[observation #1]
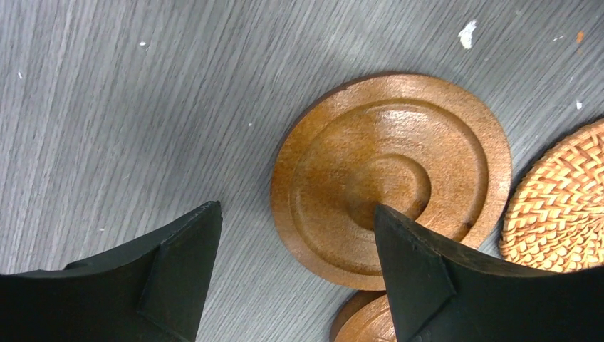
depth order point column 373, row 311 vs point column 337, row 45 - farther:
Point column 373, row 311
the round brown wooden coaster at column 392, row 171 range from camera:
14.2 cm
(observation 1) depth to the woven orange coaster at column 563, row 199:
14.9 cm
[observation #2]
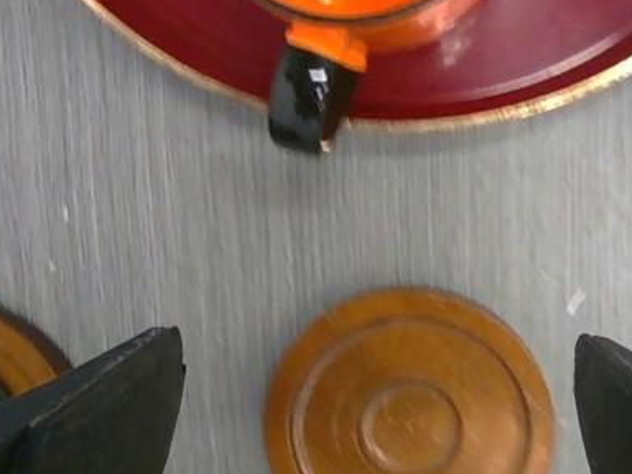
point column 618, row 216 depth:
25.0 cm
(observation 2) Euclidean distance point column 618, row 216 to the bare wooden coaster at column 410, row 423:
10.9 cm
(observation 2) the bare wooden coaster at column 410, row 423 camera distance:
26.5 cm
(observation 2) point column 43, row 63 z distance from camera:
28.1 cm
